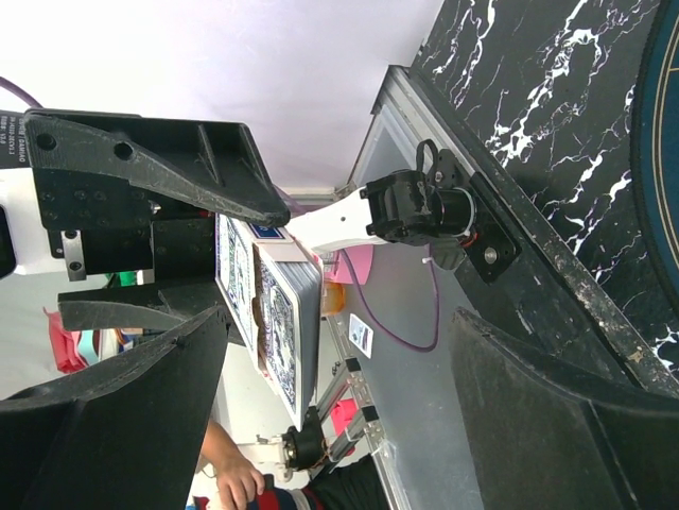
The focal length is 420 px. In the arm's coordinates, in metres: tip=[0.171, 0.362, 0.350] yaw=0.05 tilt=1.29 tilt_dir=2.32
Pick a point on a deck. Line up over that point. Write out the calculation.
Deck: pixel (271, 308)
Going straight down, the gripper lands at: (335, 314)
Offset right in the picture ≈ -0.025 m
Offset up in the picture ≈ 0.000 m
Picture right, in the arm's axes = (cos(yaw), sin(yaw)) = (cos(0.05), sin(0.05)) = (0.999, 0.050)
Picture up, in the arm's axes = (-sin(yaw), cos(yaw)) = (-0.050, 0.999)
Move = offset right × picture right + offset up × picture up = -0.025 × (0.999, 0.050) + 0.000 × (-0.050, 0.999) = (-0.025, -0.001) m
New position = tip + move = (0.171, 0.362) + (-0.025, -0.001) = (0.146, 0.361) m
Distance to move = √((-0.025)² + (-0.001)²) = 0.025 m
Lined up before moving (within 0.02 m)? 0.025 ≥ 0.02, so no
